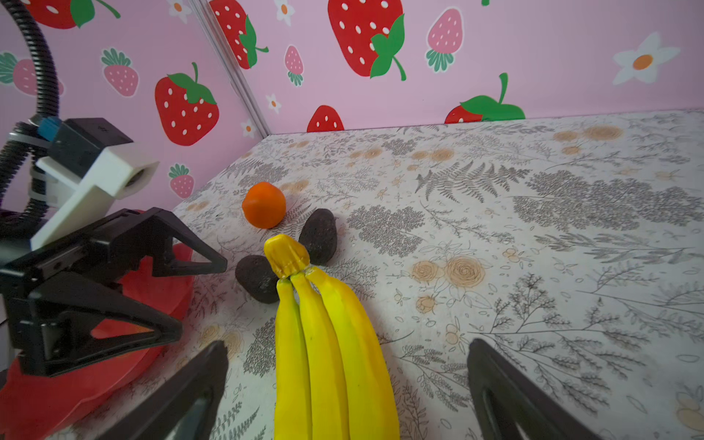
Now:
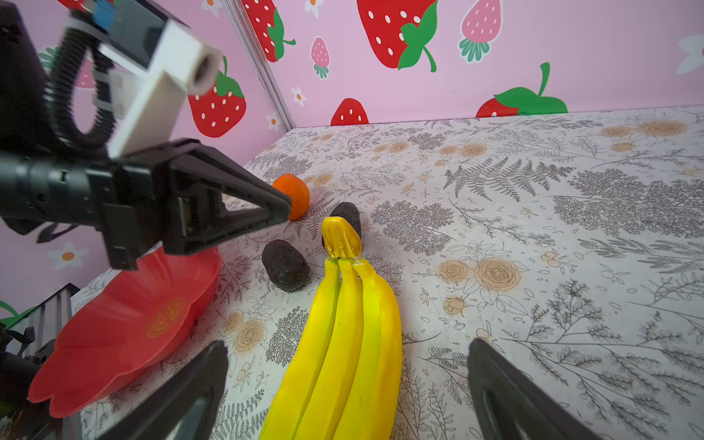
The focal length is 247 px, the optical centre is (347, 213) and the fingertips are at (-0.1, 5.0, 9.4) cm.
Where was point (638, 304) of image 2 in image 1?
[584, 292]
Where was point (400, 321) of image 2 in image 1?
[371, 324]
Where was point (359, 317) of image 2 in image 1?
[327, 324]
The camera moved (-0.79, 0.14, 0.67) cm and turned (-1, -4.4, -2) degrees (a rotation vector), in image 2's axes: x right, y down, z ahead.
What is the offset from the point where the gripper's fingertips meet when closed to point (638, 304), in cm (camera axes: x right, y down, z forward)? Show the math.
Same point in image 1: (584, 292)
Lens distortion: small
With the camera's turn undone = (584, 292) rotated by (1, 4.4, 2) degrees = (619, 303)
Disparity in x = 619 - 638 = -19 px
Pixels from centre = 619 - 347 = 272 px
Depth = (focal length · move right - pixels from centre · move ahead) / disparity = (247 · (-0.79) - 272 · 0.67) / (-19) = (-195.13 - 182.24) / (-19) = -377.37 / (-19) = 19.9 cm
Right of the camera ≈ 23.5 cm
Down from the camera ≈ 6.9 cm
Offset = (right, down, depth) - fingertips = (23.5, 6.9, 19.9) - (-0.1, 5.0, 9.4) = (23.6, 1.9, 10.5) cm
Between the fingers? no
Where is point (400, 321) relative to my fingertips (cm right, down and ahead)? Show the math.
Same point in image 1: (371, 324)
Lens distortion: small, but non-square pixels can throw off triangulation
Depth ≈ 23.0 cm
Right of the camera ≈ 4.9 cm
Down from the camera ≈ 9.5 cm
Offset = (right, down, depth) - fingertips = (4.9, 9.5, 23.0) - (-0.1, 5.0, 9.4) = (5.0, 4.5, 13.6) cm
Between the fingers? no
